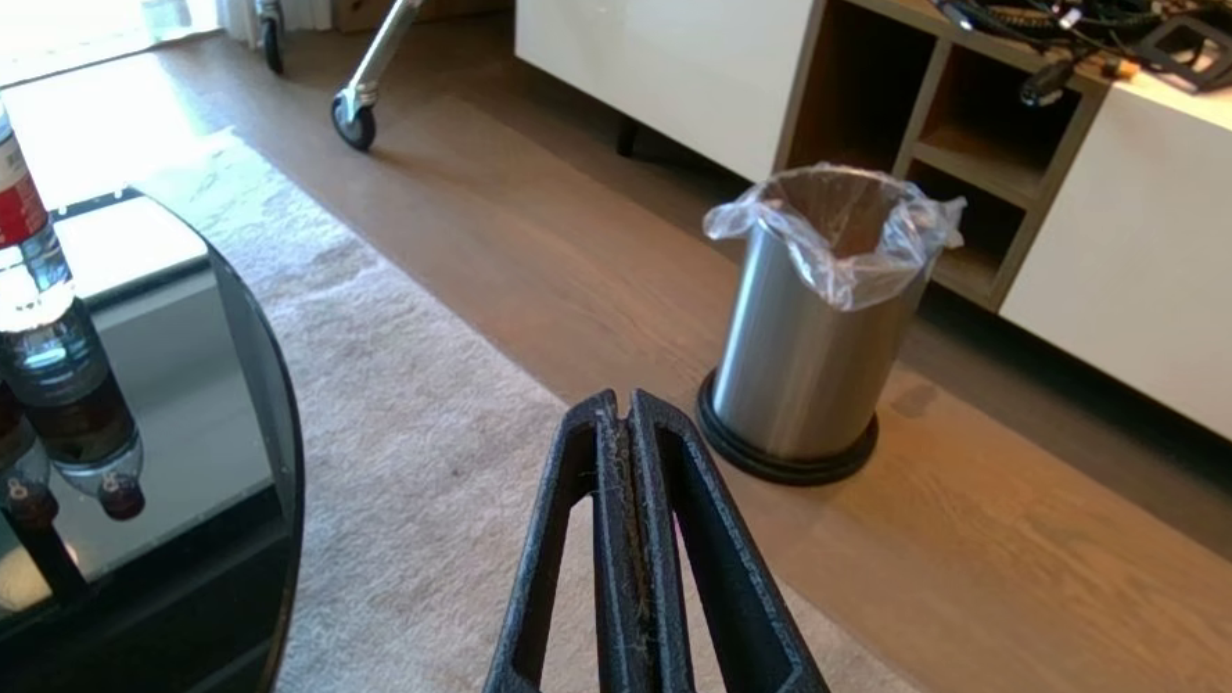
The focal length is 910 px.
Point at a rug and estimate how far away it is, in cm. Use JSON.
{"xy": [430, 417], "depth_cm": 114.7}
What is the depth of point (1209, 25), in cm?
94.0
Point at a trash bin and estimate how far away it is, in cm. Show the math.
Location: (805, 397)
Endpoints: (754, 475), (852, 169)
Size in pixels = √((852 − 754)² + (475 − 169)²) = 321 px
Real size ≈ 36.6 cm
Depth = focal length × real size ÷ size in pixels = 910 × 36.6 ÷ 321 = 103.8 cm
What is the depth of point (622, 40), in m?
1.47
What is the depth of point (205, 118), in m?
1.65
